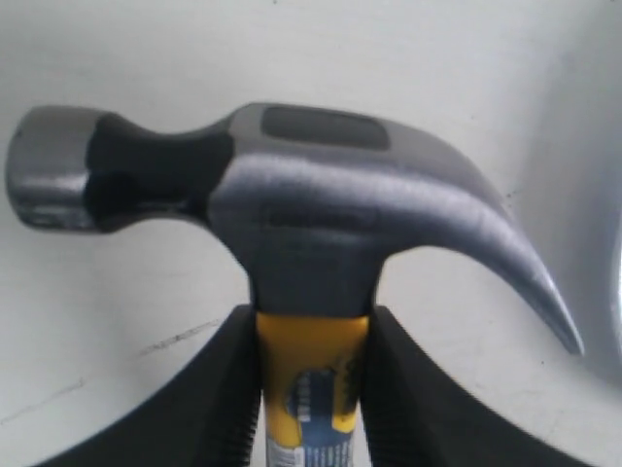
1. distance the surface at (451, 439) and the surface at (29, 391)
17.1 cm
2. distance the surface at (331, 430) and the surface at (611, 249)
11.4 cm
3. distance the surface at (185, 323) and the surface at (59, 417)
6.7 cm
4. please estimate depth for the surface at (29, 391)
17.8 cm
